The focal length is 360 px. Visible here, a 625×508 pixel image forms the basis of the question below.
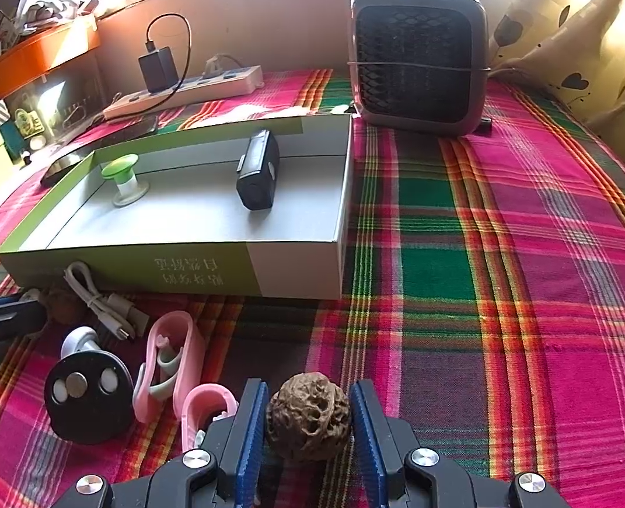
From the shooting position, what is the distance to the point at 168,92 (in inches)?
17.89

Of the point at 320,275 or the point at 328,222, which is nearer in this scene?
the point at 320,275

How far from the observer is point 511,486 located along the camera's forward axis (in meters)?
0.06

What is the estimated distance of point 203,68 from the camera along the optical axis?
58.0 centimetres

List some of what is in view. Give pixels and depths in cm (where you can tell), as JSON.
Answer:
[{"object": "brown walnut", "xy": [307, 417], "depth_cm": 10.2}, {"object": "black round disc", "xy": [90, 388], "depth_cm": 12.1}, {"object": "plaid cloth", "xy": [571, 317], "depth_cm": 14.3}, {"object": "white cable", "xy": [101, 301]}]

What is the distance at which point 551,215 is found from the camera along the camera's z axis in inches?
7.97

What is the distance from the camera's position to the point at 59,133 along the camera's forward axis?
524mm

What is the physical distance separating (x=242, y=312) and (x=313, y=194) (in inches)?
3.86

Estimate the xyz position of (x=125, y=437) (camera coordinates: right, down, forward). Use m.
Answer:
(-0.079, 0.075, 0.122)

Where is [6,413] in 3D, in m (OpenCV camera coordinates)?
(-0.171, 0.081, 0.130)

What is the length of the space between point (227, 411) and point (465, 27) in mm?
290

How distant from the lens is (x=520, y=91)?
423 mm

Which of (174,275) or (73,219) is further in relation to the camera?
(73,219)

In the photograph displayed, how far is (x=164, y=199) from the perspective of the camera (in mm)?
254

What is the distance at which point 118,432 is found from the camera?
11.9 cm

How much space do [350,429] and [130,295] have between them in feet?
0.47

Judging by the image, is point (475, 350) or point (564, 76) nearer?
point (475, 350)

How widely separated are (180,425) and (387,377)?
8.7 cm
